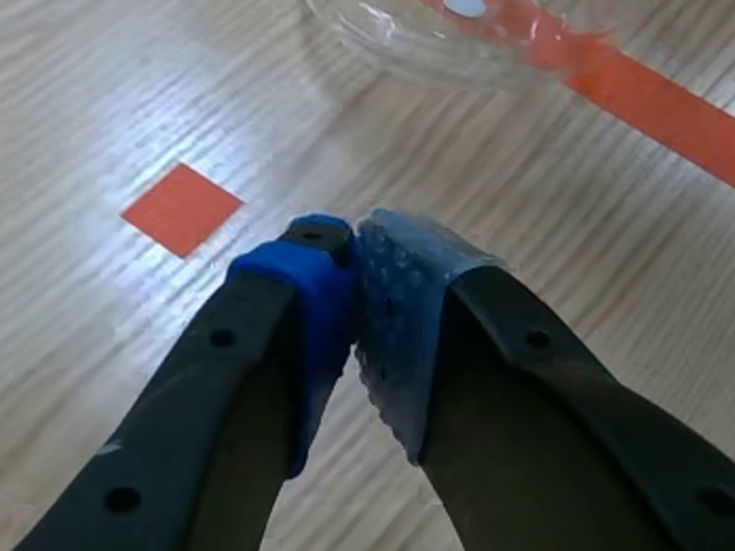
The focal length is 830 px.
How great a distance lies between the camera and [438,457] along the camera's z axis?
0.14m

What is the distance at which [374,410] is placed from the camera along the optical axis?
16.5 centimetres

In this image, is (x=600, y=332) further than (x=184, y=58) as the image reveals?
No

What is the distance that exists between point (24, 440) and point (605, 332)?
11.8cm

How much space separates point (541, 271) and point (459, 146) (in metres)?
0.04

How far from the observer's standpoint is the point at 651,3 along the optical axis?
0.23 metres

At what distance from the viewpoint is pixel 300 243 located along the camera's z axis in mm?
140

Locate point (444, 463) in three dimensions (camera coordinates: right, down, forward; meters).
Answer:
(0.012, 0.029, 0.132)

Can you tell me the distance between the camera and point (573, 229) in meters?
0.19

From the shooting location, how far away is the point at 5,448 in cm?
15.5

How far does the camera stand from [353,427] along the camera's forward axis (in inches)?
6.39

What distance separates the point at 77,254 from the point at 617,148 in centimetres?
12.8

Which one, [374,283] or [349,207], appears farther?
[349,207]

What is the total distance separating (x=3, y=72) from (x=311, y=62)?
79 mm

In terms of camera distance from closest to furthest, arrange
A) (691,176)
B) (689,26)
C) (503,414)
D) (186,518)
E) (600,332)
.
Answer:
(186,518)
(503,414)
(600,332)
(691,176)
(689,26)

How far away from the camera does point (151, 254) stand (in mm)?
179

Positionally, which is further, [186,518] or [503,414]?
[503,414]

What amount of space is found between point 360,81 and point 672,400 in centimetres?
10.2

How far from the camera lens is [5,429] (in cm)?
15.7

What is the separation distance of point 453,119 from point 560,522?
12.2cm

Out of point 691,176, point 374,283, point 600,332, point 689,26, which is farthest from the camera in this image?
point 689,26

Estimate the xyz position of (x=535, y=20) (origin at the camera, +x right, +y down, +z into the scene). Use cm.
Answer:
(4.4, -6.7, 21.7)

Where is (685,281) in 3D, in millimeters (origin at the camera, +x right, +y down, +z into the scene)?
(68, 1, 185)
